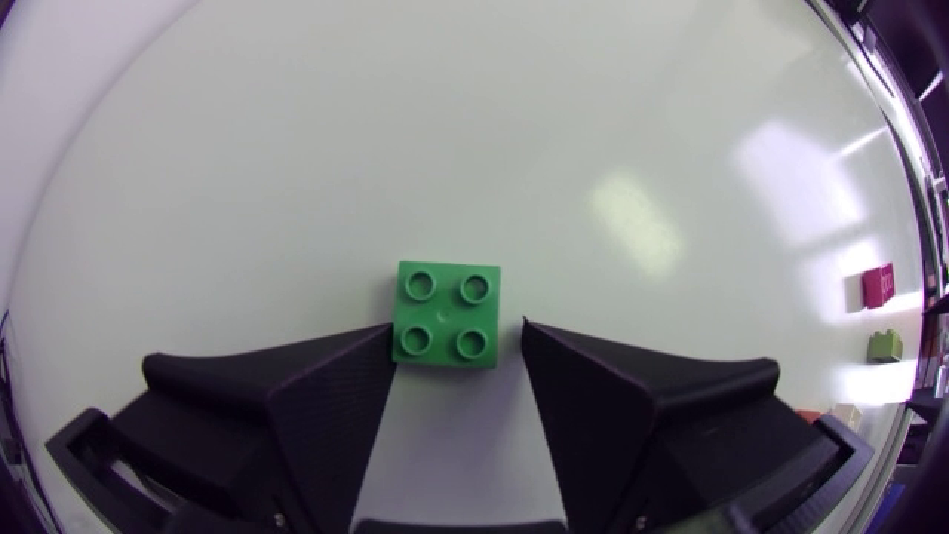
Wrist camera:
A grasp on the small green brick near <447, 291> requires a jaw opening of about 0.03 m.
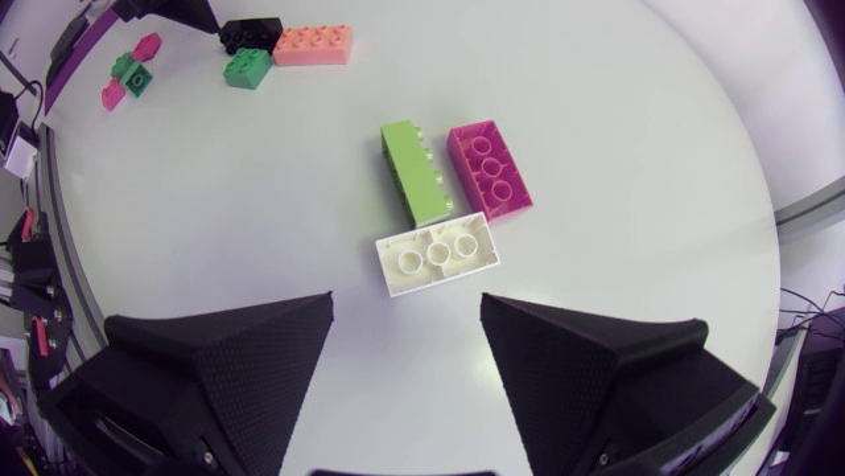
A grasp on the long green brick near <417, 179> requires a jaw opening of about 0.02 m.
